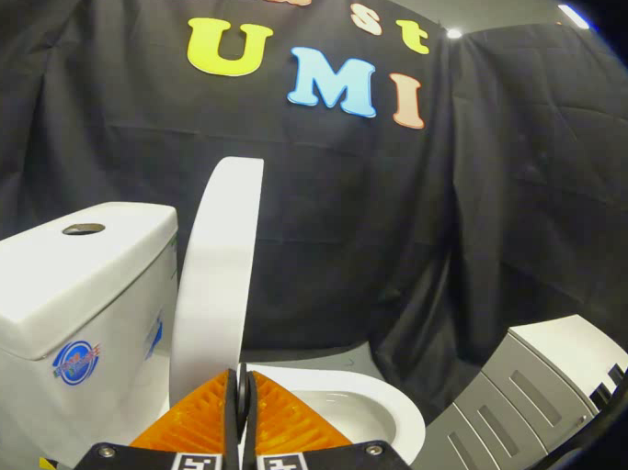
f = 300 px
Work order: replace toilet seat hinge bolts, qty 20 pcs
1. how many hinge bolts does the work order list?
20 pcs
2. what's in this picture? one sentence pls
A white toilet with its lid up in front of a black curtain with colourful letters on it, seen past orange gripper fingers.
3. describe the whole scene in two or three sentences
A white toilet stands with its lid raised, its tank on the left carrying a round blue and red sticker. Behind it hangs black fabric with colourful letters near the top, and a small white unit with drawer-like fronts is on the right. Orange ribbed gripper fingers with black-and-white markers below them reach in from the bottom edge.
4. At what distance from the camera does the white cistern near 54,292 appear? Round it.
5 inches
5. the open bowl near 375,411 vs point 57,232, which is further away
the open bowl near 375,411
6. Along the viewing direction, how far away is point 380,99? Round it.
45 inches
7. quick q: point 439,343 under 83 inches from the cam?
yep
